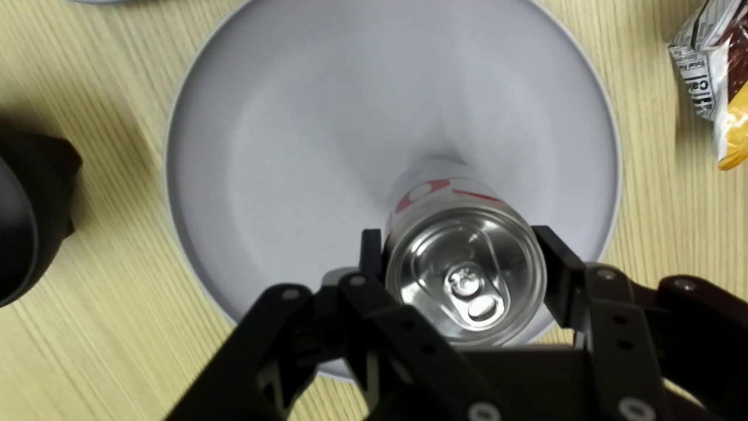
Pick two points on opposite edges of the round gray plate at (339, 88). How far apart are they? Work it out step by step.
True size ≈ 25.0 cm
Opposite edges: (167, 173), (606, 99)
Size in the image = √((606 − 167)² + (173 − 99)²) = 445 px
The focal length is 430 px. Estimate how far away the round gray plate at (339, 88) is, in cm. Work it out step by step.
Depth = focal length × true size ÷ size in the image = 430 × 25.0 ÷ 445 = 24.2 cm
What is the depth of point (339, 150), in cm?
25.4
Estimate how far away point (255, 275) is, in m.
0.285
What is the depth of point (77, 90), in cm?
25.3
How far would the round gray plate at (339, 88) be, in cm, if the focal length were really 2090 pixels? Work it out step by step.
Depth = focal length × true size ÷ size in the image = 2090 × 25.0 ÷ 445 = 117.4 cm
